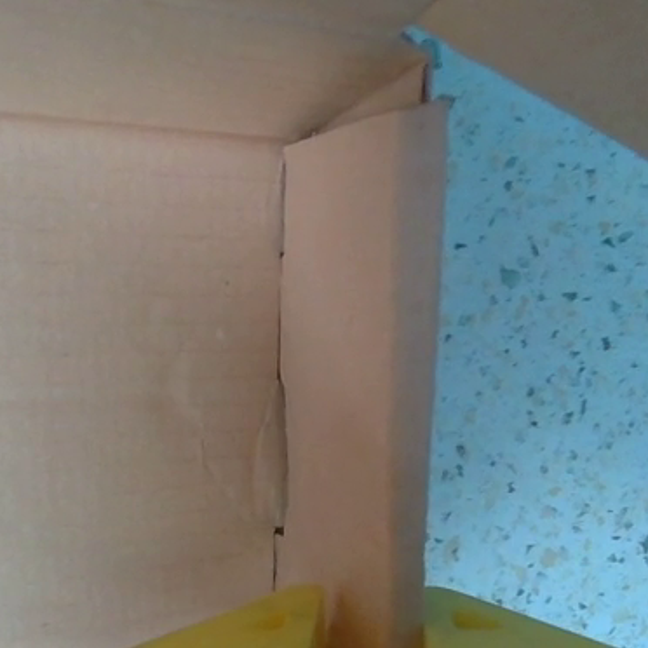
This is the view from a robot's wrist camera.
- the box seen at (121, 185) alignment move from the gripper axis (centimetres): 3.5 left; 5.2 up
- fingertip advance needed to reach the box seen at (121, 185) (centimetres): 3.1
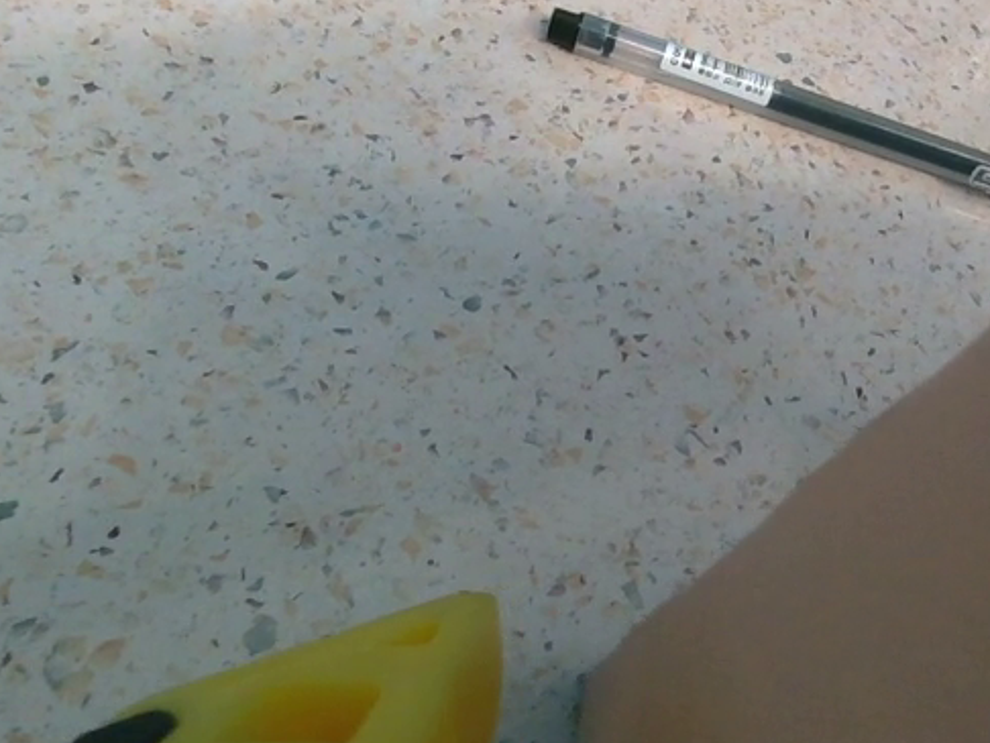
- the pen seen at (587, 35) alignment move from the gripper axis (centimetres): 0.9 left; 5.4 up
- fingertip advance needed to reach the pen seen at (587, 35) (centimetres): 12.0
